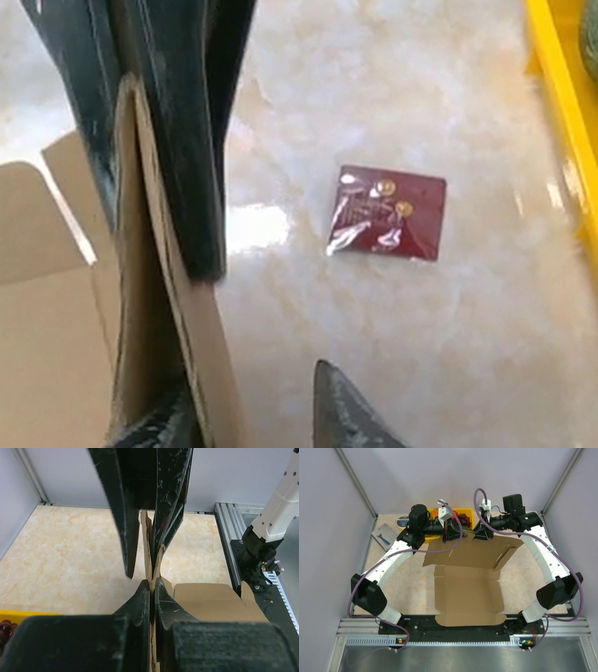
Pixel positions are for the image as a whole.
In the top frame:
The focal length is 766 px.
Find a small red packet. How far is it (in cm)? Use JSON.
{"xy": [390, 213], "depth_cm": 49.6}
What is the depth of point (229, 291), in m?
0.490
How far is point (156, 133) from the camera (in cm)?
11.9
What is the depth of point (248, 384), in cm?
46.8
